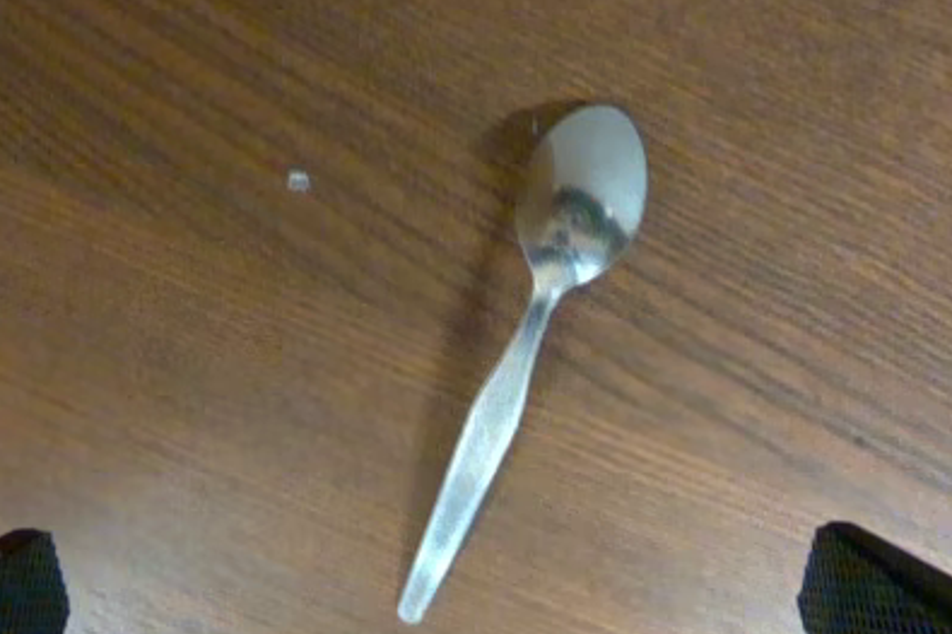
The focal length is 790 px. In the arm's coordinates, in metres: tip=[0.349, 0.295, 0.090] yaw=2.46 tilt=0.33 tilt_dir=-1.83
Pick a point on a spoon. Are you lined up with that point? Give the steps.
Spoon: at (584, 196)
Where the gripper would land: (490, 369)
Offset right in the image ≈ 0.021 m
Offset up in the image ≈ 0.043 m
Image right, in the arm's axes = (cos(yaw), sin(yaw)) = (cos(2.46), sin(2.46)) = (-0.777, 0.630)
Image up, in the arm's axes = (-sin(yaw), cos(yaw)) = (-0.630, -0.777)
Move = offset right × image right + offset up × image up = 0.021 × (-0.777, 0.630) + 0.043 × (-0.630, -0.777) = (-0.043, -0.020) m
Goal = tip + move = (0.349, 0.295) + (-0.043, -0.020) = (0.306, 0.275) m
Length of the move = √((-0.043)² + (-0.020)²) = 0.047 m
Lined up (within 0.02 m)? 0.047 ≥ 0.02, so no
